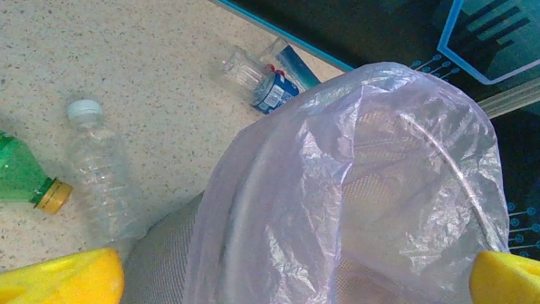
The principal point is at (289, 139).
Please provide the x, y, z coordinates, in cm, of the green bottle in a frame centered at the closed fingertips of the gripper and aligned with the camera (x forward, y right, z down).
(20.9, -23.1, 0.3)
